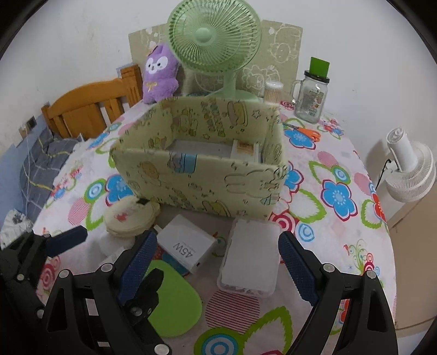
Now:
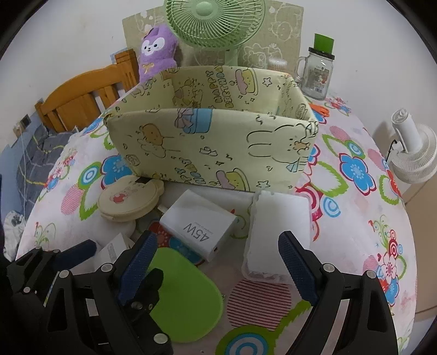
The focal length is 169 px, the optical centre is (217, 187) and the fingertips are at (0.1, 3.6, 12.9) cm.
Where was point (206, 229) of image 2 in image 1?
[191, 248]
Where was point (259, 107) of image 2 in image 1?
[248, 137]
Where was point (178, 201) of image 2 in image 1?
[170, 223]
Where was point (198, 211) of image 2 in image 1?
[185, 232]
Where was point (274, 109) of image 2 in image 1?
[262, 140]
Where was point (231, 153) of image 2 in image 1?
[213, 189]
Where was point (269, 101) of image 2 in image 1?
[257, 132]
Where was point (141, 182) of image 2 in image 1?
[140, 203]
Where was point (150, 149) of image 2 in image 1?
[148, 179]
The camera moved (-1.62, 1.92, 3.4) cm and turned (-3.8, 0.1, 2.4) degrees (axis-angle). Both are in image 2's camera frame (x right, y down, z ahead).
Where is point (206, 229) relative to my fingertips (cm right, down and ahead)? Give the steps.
In image 1: (191, 248)
Lens distortion: too large to triangulate
Estimated depth ≈ 13.9 cm
Right of the camera = (x - centre x) × depth / focal length = (206 - 217) × 13.9 / 169 = -0.9 cm
Down from the camera = (y - centre y) × depth / focal length = (229 - 187) × 13.9 / 169 = 3.5 cm
From the fingertips = (right, down, depth) - fingertips = (-0.9, 3.5, 13.9) - (0.1, 3.6, 12.9) = (-1.0, -0.1, 1.0) cm
Would closing now pinch that exact spot? maybe
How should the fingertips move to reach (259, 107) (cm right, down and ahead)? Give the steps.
In image 1: (248, 137)
Lens distortion: too large to triangulate
Estimated depth ≈ 23.8 cm
Right of the camera ≈ 6.6 cm
Down from the camera ≈ -12.5 cm
From the fingertips = (right, down, depth) - fingertips = (6.6, -12.5, 23.8) - (0.1, 3.6, 12.9) = (6.5, -16.1, 10.9) cm
Would closing now pinch that exact spot? no
